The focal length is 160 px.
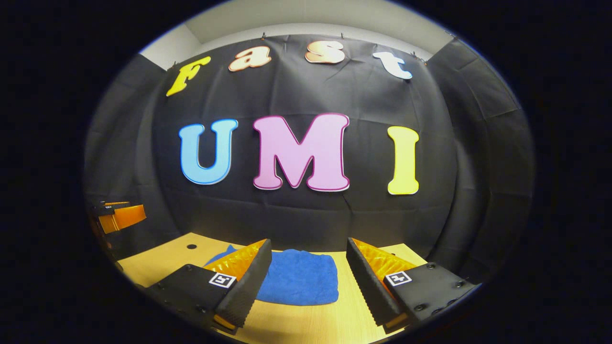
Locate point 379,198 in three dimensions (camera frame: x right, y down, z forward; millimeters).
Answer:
(277, 99, 540)

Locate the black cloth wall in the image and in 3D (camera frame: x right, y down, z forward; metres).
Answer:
(311, 215), at (0.016, 0.169, 0.562)

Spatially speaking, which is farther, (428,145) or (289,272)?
(428,145)

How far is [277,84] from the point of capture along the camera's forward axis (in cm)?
55.5

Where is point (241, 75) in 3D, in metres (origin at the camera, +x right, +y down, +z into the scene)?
(-0.329, -0.566, 0.557)

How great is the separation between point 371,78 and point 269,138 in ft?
1.921

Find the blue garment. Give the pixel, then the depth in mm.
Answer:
[299, 277], 393 mm

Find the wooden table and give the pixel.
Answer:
[306, 325]

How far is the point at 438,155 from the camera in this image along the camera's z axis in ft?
1.737

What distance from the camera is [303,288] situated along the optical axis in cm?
32.7

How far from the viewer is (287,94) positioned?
55.1 cm

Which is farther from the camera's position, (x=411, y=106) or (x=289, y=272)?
(x=411, y=106)

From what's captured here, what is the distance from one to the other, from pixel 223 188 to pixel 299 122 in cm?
43.3

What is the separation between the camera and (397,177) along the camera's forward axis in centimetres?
53.0

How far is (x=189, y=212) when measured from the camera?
59.5 centimetres

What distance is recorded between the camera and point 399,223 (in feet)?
1.807

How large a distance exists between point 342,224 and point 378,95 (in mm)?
650

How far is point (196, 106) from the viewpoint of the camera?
0.542 m

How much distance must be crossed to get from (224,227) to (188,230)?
0.974 feet

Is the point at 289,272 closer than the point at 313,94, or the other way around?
the point at 289,272
